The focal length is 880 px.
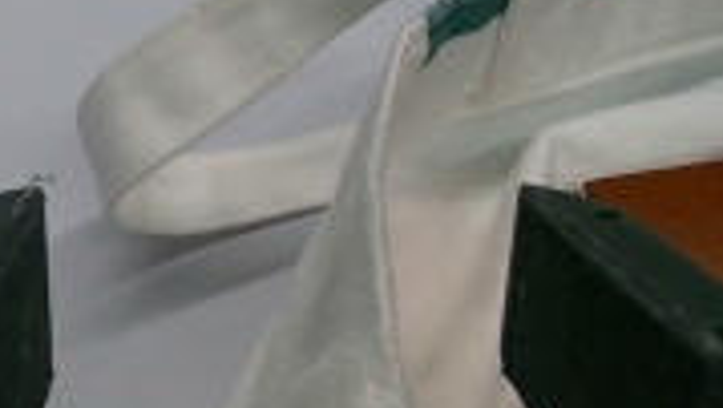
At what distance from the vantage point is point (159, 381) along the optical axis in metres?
0.18

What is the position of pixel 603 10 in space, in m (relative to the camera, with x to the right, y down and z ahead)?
(0.050, -0.041, 0.200)

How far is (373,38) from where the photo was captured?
0.938ft

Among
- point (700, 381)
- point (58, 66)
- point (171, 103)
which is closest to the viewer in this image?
point (700, 381)

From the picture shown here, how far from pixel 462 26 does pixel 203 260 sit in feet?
0.27

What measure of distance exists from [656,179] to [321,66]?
0.391ft

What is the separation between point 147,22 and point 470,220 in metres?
0.14

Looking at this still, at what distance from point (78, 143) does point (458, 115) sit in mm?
104

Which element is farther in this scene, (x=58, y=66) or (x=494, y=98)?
(x=58, y=66)

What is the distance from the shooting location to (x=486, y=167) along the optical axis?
0.19 meters

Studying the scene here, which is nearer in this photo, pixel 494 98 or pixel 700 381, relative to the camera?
pixel 700 381

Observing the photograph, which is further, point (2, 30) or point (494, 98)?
point (2, 30)

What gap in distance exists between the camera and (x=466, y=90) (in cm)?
18.1

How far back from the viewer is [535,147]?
0.19 meters

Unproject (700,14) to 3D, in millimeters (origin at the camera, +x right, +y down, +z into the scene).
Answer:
(76, -44, 219)

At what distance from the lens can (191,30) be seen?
176mm

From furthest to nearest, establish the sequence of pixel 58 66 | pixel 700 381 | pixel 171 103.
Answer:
pixel 58 66, pixel 171 103, pixel 700 381

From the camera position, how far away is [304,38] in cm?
18.1

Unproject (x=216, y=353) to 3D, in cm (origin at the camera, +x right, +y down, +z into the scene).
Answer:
(-3.3, 3.3, 19.3)

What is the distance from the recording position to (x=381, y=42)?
28.6 centimetres

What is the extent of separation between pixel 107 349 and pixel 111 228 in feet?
0.12

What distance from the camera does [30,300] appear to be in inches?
3.49
